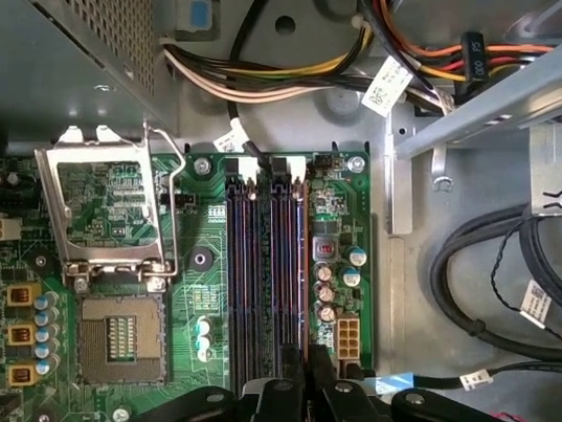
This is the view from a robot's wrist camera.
Input: Find the depth of the surface at (211, 189).
Output: 193 mm
Input: How far away does the surface at (289, 129) sit from the point where this was shot?
Output: 206 mm
Input: Check whether the distance from the camera to the surface at (57, 407) is below 100 mm. (yes/no)
Output: No
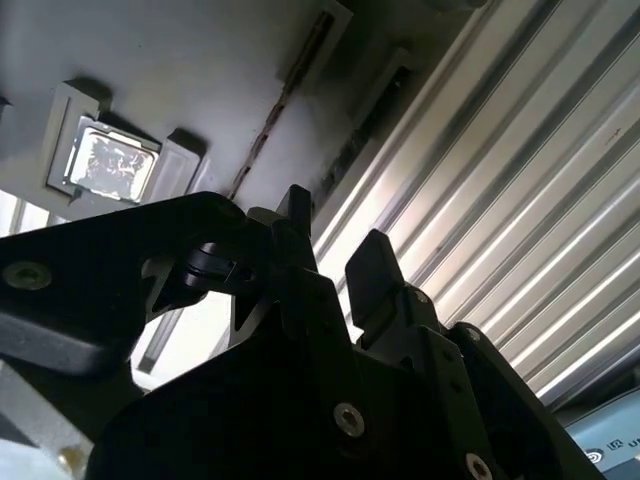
Input: Find the depth of the surface at (80, 156).
Output: 181 mm
Input: How far away does the surface at (319, 75) sit from the point where this was shot?
Output: 175 mm
Input: Check whether the distance from the camera to the surface at (29, 300) is below 84 mm. (yes/no)
Output: Yes
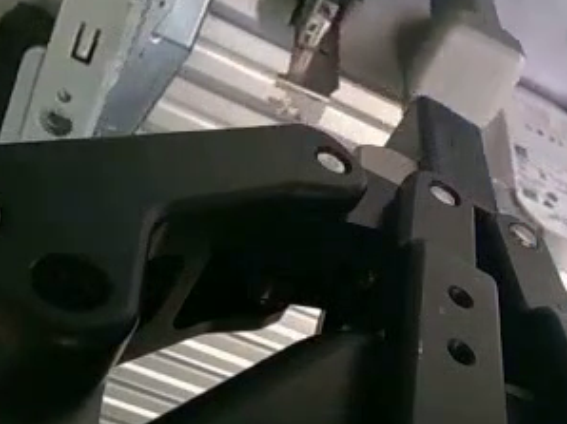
Input: Find the depth of the surface at (541, 250).
Output: 118 mm
Input: How far away does the surface at (160, 337) sit from the point where this was shot?
Output: 98 mm
Input: Check whether the distance from the camera to the surface at (398, 8) is below 170 mm. (yes/no)
Output: No
